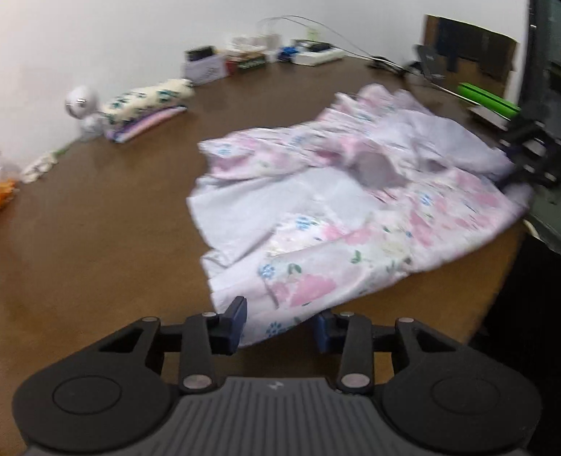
1. Is the gap between the camera and point (431, 184) smaller than 6 inches?
No.
2. Which is the more faraway one, point (392, 289) or point (82, 104)?
point (82, 104)
3. What distance separates point (129, 391) from point (438, 368), in inches? No need to be exact.
3
4. Depth estimate for point (258, 34), please. [inches] No need to be exact.
24
